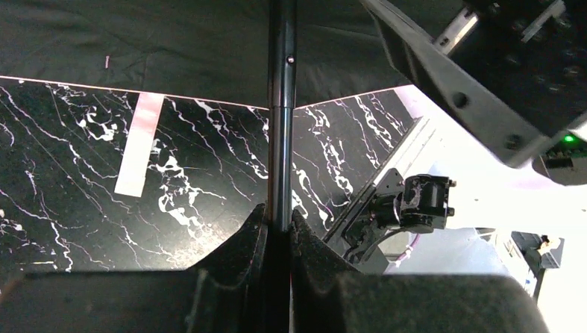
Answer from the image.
pixel (564, 307) depth from viewpoint (centimetres):
207.6
distance between pixel (107, 138) and pixel (113, 168) (centimetres):
3.8
closer to camera (pixel (584, 272) vs pixel (156, 112)):
pixel (156, 112)
